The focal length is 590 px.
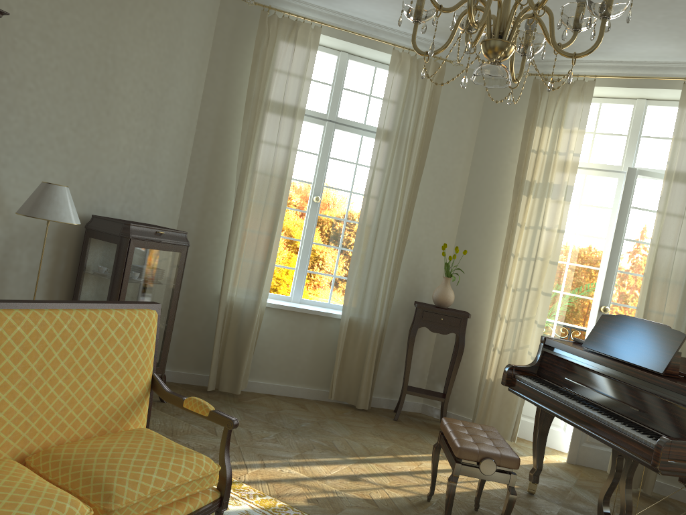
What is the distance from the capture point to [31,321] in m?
2.23

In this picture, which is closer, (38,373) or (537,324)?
(38,373)

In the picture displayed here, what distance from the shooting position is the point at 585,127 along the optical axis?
5.31m

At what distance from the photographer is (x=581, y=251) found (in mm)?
5712

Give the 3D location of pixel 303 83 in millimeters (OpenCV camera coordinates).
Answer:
(-355, -1548, 5290)

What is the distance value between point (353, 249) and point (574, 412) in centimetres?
257

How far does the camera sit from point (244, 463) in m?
3.89

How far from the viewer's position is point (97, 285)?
431cm

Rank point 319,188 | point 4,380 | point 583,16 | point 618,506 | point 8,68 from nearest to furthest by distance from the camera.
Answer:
point 583,16 → point 4,380 → point 8,68 → point 618,506 → point 319,188

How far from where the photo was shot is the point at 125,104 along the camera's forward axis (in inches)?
182

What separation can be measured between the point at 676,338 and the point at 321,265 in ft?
11.1

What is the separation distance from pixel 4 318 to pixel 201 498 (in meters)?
1.04

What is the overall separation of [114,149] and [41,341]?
270 cm

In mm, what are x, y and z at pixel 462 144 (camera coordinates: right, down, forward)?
(1199, -1132, 5956)

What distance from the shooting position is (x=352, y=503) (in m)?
3.60

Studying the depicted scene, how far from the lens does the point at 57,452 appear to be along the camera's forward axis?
7.30ft

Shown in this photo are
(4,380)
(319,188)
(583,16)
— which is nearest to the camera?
(583,16)

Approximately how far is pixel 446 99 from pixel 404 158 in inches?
32.3

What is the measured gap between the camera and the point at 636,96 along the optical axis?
5.50 m

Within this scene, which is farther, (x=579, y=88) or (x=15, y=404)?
(x=579, y=88)

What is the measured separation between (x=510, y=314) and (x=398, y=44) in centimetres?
276

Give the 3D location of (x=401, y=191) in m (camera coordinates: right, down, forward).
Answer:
(0.56, -0.63, 5.67)

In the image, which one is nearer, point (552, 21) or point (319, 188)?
point (552, 21)
